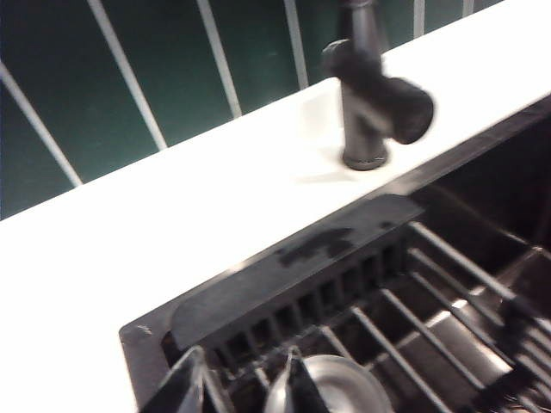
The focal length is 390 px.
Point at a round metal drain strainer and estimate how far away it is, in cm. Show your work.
Location: (335, 387)
Opposite edges: (275, 383), (379, 383)
Apparent span = 379 - 275 = 104 px
Physical span ≈ 7.5 cm
Distance = focal length · physical span / apparent span = 390 · 7.5 / 104 = 28.1 cm
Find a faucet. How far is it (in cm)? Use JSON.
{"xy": [365, 95], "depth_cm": 28.2}
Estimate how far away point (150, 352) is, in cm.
26.2
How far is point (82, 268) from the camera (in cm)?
34.7
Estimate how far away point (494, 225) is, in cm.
43.0
